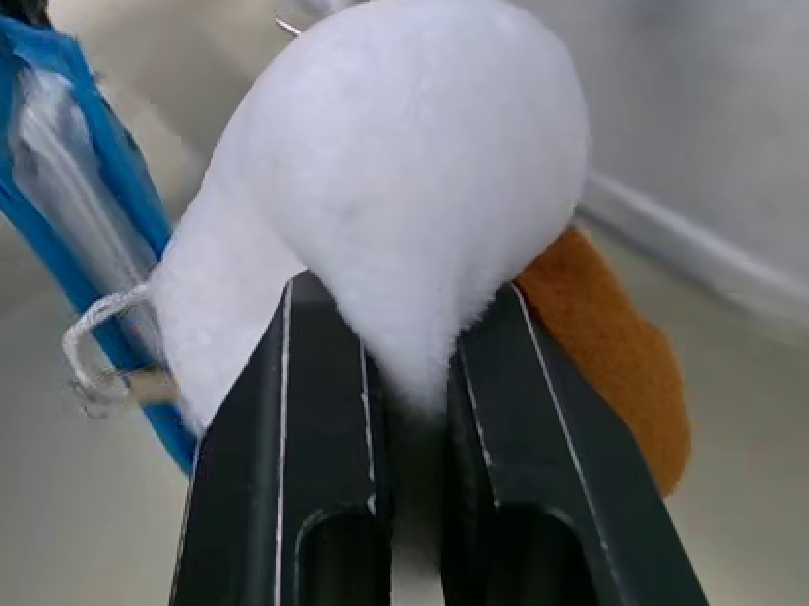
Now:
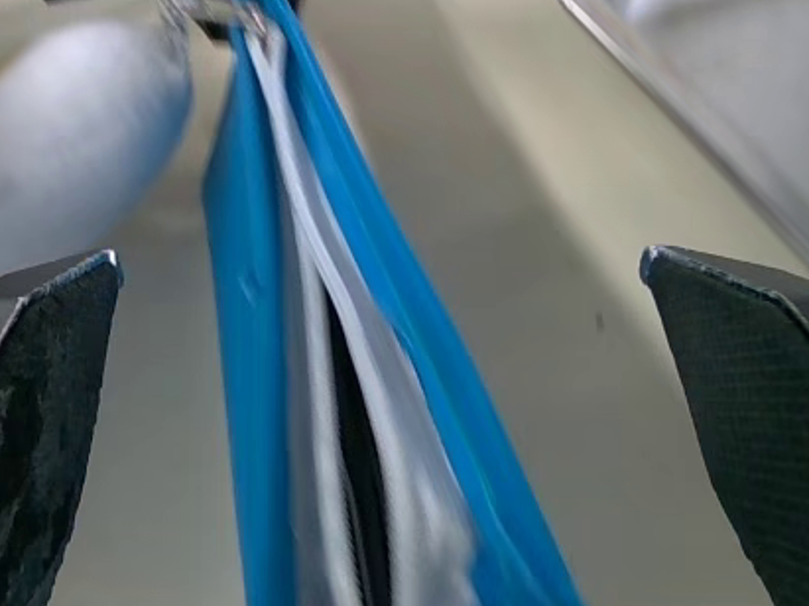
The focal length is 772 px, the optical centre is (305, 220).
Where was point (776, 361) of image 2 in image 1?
on the gripper
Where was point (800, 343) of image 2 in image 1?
on the gripper
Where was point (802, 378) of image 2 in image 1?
on the gripper
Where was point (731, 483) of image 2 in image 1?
on the gripper
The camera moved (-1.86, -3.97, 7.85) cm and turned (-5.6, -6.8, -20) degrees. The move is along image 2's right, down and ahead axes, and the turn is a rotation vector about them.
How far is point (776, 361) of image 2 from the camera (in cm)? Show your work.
Match in image 1: it moves with the camera, so can't triangulate
Depth by eye ~ 7.2 cm
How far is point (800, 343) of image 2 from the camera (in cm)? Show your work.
Match in image 1: it moves with the camera, so can't triangulate
Depth by eye ~ 6.9 cm
